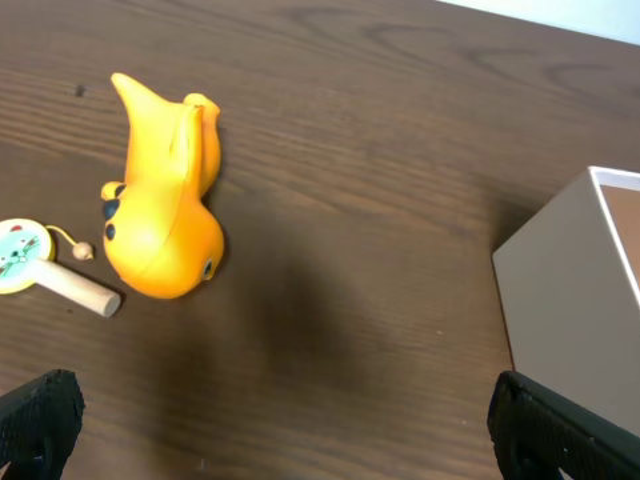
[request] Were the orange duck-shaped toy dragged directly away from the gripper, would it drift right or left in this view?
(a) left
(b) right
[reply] a
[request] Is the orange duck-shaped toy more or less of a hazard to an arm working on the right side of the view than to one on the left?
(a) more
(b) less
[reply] b
